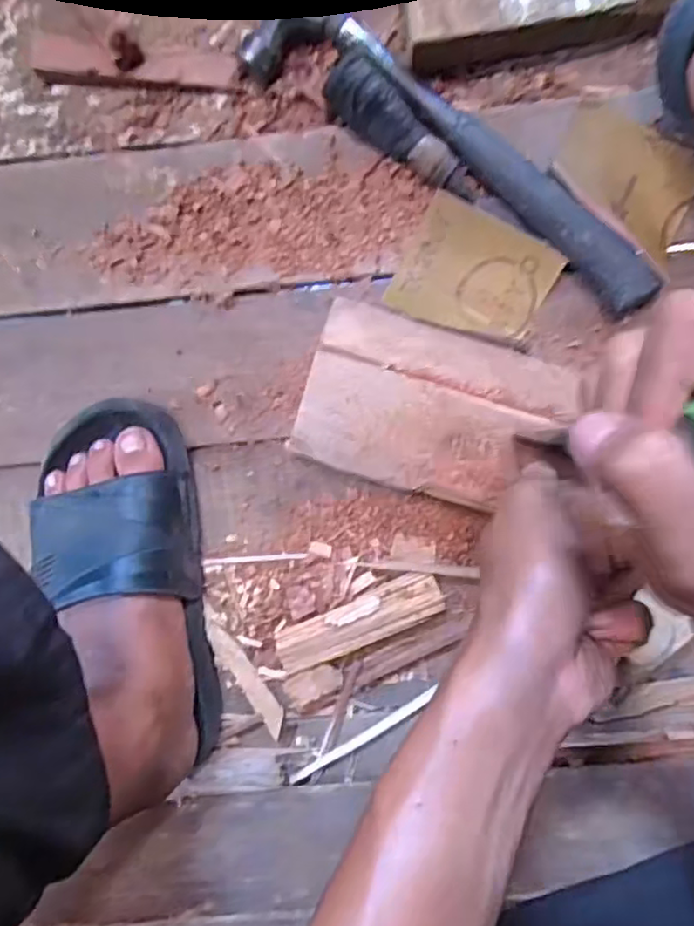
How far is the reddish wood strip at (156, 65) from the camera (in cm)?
43.0
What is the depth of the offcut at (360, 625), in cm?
46.7
